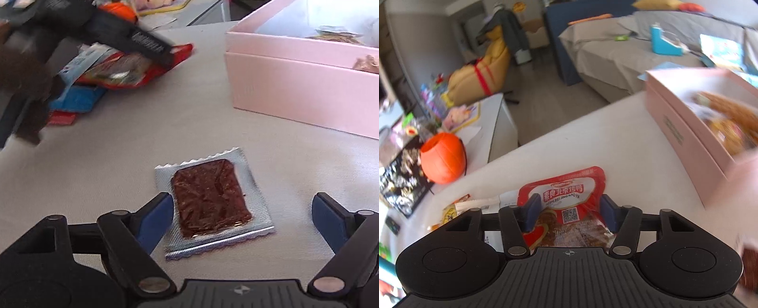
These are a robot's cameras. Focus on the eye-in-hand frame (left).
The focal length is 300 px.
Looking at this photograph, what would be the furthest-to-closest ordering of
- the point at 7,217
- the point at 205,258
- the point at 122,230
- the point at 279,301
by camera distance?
the point at 7,217
the point at 205,258
the point at 122,230
the point at 279,301

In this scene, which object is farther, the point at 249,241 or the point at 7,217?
the point at 7,217

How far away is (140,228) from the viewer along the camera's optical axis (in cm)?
10.3

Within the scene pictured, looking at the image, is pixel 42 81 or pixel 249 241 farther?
pixel 42 81

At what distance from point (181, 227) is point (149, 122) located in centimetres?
11.7

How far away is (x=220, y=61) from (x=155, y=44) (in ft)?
0.327

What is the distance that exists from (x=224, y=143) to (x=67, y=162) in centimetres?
13.5

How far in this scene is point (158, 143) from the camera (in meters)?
0.231

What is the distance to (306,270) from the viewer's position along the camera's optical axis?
13.0 cm

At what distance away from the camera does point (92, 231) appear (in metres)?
0.090

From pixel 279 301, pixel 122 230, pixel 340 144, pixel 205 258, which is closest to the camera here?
pixel 279 301

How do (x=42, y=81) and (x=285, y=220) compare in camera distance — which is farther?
(x=42, y=81)

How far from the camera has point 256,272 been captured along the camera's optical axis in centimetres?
13.8

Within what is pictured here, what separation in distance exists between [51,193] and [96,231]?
150 millimetres

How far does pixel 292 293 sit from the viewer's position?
0.054 m

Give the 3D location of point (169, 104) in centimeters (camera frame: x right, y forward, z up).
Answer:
(-1.8, 26.8, 4.4)

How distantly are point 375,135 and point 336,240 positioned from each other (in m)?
0.116

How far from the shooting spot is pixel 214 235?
159mm

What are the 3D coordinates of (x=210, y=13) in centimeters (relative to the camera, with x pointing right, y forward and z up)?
(5.8, 92.9, 47.9)

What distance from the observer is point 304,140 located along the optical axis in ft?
0.639

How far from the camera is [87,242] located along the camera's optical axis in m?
0.089

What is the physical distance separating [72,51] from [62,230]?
183 mm

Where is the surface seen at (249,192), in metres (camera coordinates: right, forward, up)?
(0.036, 0.176, -0.023)
